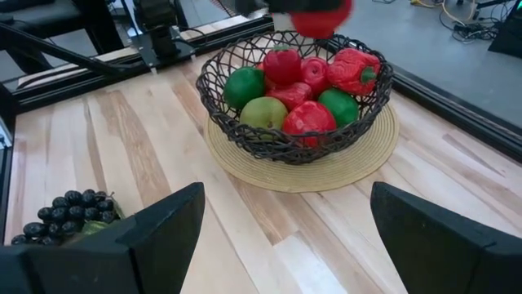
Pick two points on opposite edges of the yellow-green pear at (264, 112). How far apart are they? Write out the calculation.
Physical size: about 7.2 cm
Endpoints: (242, 109), (286, 115)
Size in the image = sqrt((286 - 242)^2 + (115 - 109)^2) = 44 px
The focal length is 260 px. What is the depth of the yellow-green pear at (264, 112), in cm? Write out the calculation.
Distance from the camera = focal length * physical size / size in the image = 260 * 7.2 / 44 = 42.5 cm
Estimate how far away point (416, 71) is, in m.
2.166
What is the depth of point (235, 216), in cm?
38.1
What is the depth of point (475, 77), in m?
2.047
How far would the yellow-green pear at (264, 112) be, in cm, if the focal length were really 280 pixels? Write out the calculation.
Distance from the camera = focal length * physical size / size in the image = 280 * 7.2 / 44 = 45.8 cm
